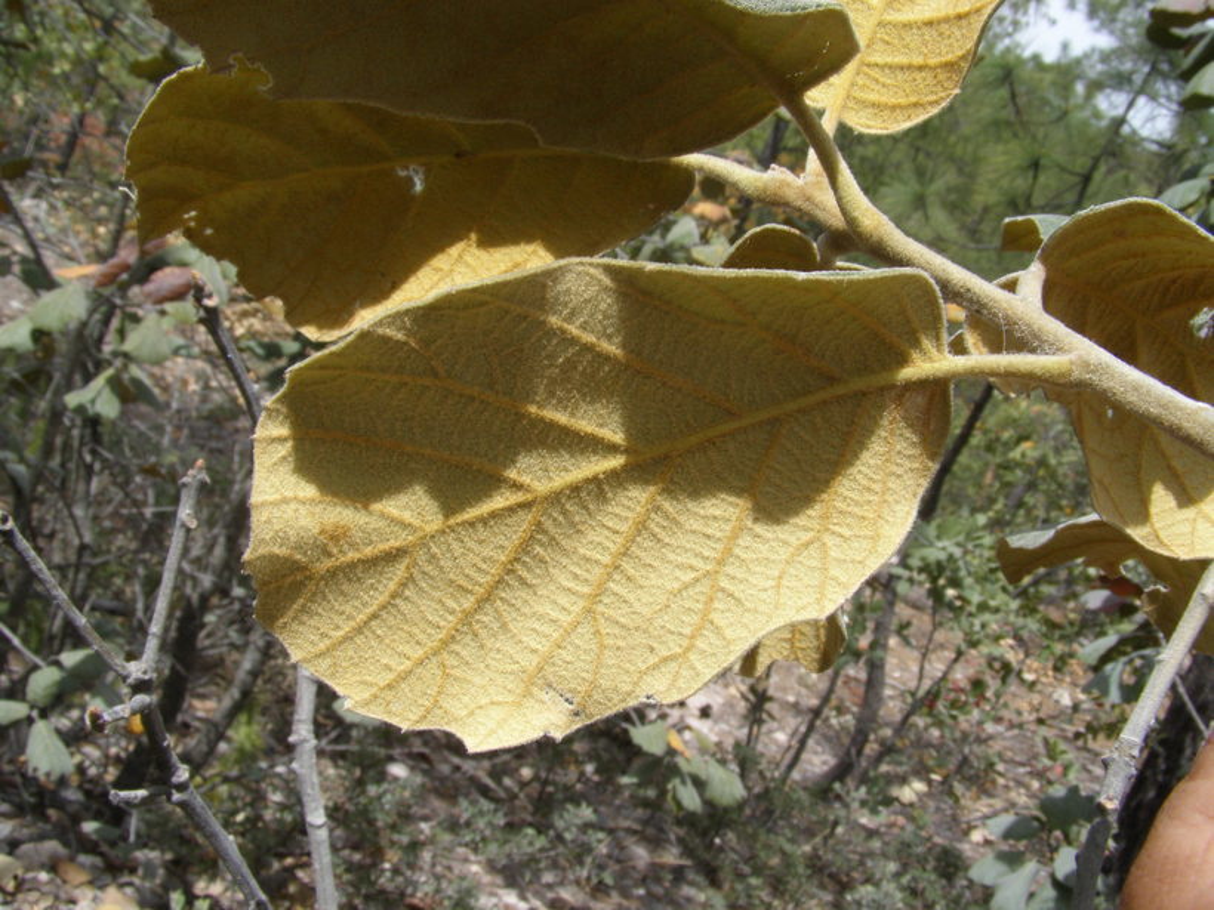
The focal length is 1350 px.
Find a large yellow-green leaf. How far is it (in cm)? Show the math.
Position in the image: (591, 486)
Edges: (259, 580), (946, 385)
Span in pixels = √((946 - 259)² + (580 - 385)²) = 714 px
Real span ≈ 12.0 cm
Depth = focal length · real span / span in pixels = 1350 · 12.0 / 714 = 22.7 cm
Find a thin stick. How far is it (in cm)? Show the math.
Position in the image: (172, 567)
Edges: (144, 673), (200, 459)
Span in pixels = √((200 - 144)² + (673 - 459)²) = 221 px
Real span ≈ 7.0 cm
Depth = focal length · real span / span in pixels = 1350 · 7.0 / 221 = 42.8 cm
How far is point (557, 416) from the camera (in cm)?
22.4
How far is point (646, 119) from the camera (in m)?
0.23
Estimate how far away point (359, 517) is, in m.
0.22
